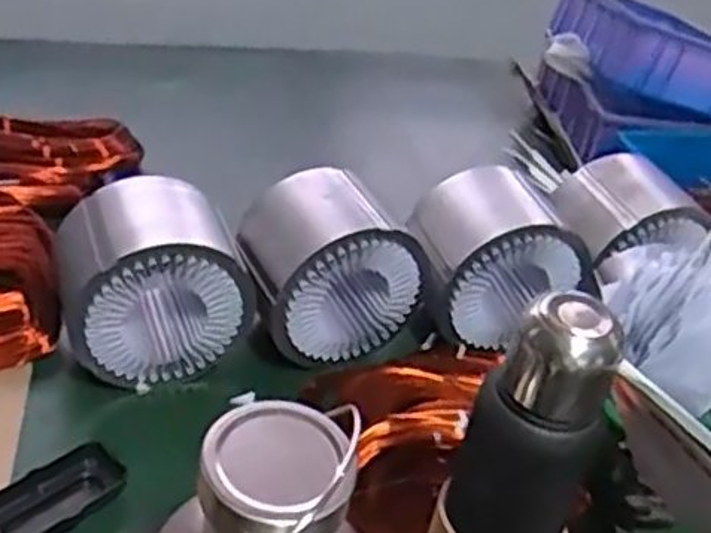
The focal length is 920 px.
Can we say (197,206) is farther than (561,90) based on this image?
No

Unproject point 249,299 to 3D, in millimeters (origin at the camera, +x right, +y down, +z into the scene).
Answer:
(-93, 29, 804)

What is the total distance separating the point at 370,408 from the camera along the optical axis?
80.6 cm

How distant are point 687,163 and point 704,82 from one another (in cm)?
11.0

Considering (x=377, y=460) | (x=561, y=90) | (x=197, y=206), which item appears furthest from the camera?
(x=561, y=90)

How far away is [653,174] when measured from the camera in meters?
0.980

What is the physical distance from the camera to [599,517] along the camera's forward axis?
76.5 cm

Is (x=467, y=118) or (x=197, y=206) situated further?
(x=467, y=118)

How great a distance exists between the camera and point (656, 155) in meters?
1.274

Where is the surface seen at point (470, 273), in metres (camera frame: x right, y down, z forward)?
(0.107, 0.006, 0.858)

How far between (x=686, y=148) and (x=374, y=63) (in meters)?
0.487

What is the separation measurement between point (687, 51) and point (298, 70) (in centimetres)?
56.7

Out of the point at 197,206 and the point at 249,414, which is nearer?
the point at 249,414

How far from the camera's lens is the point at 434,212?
0.914m

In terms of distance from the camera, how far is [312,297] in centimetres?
81.6

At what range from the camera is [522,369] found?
514 mm

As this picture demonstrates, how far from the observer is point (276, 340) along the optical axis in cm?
83.5

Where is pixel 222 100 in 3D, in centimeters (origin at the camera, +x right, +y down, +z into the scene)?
(-20.0, -25.1, 138.5)

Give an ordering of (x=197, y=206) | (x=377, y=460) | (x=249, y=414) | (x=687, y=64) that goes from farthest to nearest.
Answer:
(x=687, y=64)
(x=197, y=206)
(x=377, y=460)
(x=249, y=414)

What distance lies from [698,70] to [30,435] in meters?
0.940

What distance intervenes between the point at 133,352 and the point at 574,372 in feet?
1.422

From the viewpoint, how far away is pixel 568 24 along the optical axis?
4.504ft

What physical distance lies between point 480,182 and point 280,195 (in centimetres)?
20.3
